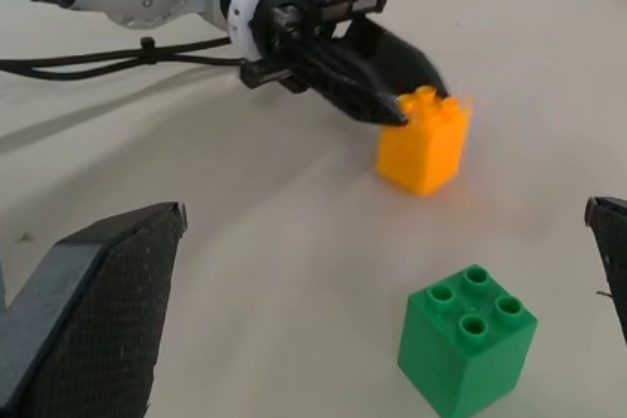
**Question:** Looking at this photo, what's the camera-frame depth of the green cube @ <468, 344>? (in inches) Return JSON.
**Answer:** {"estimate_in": 7.3}

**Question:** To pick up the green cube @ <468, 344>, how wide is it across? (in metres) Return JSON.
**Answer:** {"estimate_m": 0.047}

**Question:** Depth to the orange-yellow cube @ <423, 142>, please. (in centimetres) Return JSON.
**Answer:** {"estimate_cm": 28.5}

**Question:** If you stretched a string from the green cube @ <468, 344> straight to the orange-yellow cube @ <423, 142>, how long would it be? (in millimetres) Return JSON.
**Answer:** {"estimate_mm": 121}

